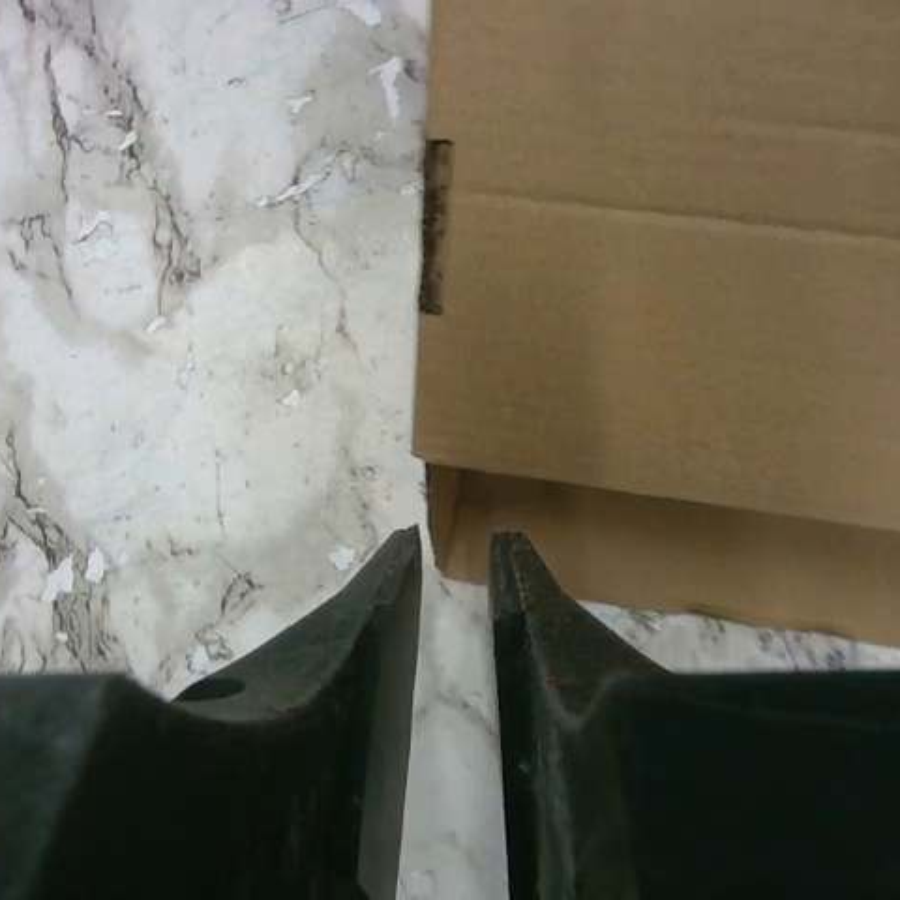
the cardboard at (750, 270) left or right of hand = right
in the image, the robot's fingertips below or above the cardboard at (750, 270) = below
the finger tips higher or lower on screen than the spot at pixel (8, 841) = higher
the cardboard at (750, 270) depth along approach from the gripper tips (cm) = 2
